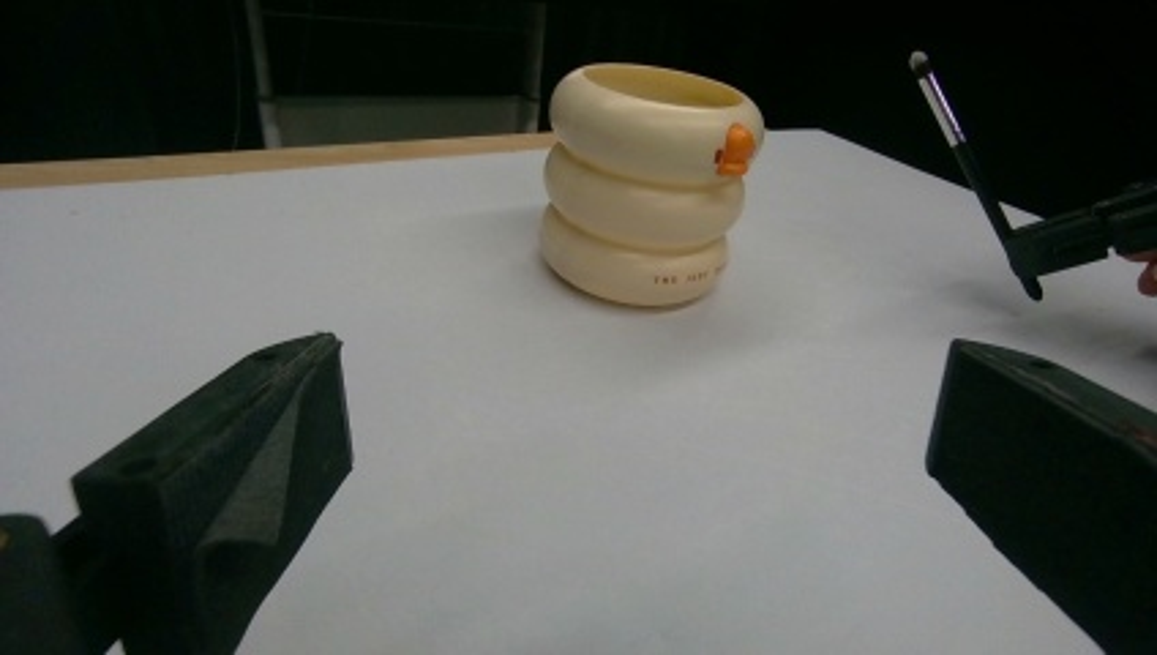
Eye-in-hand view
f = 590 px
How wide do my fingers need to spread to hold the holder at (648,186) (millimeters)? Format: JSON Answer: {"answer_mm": 98}
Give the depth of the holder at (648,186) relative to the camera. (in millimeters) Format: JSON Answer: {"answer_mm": 265}
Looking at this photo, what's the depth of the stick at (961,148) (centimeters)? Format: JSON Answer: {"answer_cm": 31.5}
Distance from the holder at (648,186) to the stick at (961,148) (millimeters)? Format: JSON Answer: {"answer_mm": 184}
